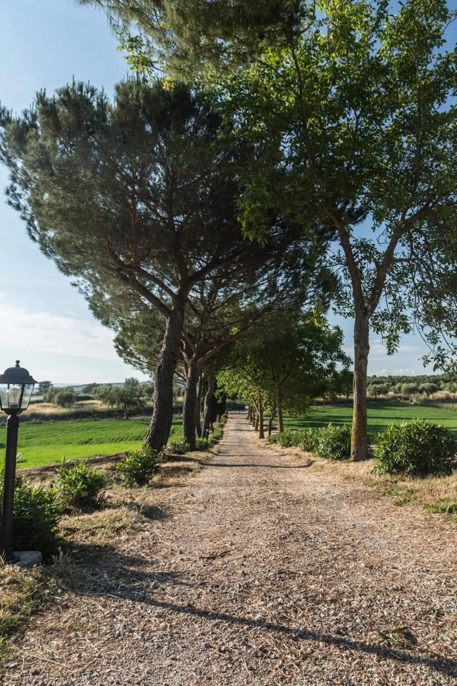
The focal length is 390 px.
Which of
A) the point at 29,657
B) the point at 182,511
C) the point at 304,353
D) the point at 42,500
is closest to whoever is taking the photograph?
the point at 29,657

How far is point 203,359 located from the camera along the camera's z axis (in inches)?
652

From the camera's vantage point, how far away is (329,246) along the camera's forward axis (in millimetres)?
11273

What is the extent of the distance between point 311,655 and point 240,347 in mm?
17751

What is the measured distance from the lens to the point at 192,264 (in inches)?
529

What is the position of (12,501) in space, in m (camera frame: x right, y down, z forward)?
(-1.93, 1.41, 3.50)

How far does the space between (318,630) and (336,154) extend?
953 cm

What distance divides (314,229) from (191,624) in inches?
421

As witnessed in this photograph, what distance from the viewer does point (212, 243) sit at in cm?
1191

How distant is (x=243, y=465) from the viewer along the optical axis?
12805 millimetres

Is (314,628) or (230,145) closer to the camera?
(314,628)

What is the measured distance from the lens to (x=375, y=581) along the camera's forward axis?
10.4ft

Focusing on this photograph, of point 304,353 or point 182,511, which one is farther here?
point 304,353

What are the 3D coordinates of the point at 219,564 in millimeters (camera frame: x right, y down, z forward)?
(-80, 2017, 3574)

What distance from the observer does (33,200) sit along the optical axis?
1027cm

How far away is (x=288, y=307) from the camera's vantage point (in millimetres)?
15594

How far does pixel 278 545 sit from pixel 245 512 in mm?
1608

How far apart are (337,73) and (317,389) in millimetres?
17700

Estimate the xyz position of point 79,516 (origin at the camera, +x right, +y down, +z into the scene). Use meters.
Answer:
(-1.93, 2.25, 5.09)

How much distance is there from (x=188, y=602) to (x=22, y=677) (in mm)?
1138

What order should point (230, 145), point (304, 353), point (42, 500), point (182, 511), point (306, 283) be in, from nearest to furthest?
point (42, 500), point (182, 511), point (230, 145), point (306, 283), point (304, 353)

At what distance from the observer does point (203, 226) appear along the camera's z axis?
11.2m
